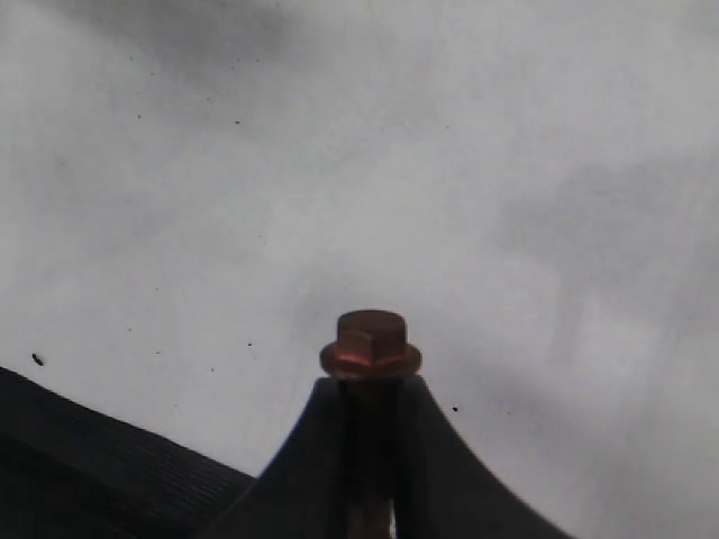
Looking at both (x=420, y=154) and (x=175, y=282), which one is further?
(x=175, y=282)

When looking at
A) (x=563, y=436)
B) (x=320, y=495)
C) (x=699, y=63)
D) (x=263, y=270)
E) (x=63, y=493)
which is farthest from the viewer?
(x=63, y=493)

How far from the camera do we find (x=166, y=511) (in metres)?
0.287

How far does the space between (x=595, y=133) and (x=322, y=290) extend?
137 mm

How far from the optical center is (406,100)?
24.5cm

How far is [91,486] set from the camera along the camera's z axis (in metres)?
0.296

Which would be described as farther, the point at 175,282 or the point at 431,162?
the point at 175,282

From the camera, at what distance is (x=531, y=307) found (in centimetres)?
23.9

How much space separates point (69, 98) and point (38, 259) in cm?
8.6

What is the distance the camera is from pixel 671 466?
231mm

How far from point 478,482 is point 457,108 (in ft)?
0.630

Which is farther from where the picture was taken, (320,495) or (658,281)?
(658,281)

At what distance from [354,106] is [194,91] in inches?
3.15

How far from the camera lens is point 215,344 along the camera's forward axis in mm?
275

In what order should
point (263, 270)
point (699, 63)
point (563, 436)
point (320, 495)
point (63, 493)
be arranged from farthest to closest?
point (63, 493) > point (263, 270) > point (563, 436) > point (699, 63) > point (320, 495)

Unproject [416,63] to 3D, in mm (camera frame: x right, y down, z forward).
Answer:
(22, -81, 243)

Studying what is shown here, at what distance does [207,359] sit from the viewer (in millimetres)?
276

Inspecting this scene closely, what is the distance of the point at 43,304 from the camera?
0.296 m

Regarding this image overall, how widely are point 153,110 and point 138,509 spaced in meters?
0.206

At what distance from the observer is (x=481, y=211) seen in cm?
24.1

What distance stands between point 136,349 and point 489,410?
0.585ft

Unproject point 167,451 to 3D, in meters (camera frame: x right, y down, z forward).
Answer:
(-0.101, 0.105, 0.284)

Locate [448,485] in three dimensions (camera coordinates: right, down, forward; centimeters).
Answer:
(1.1, 3.1, 7.3)
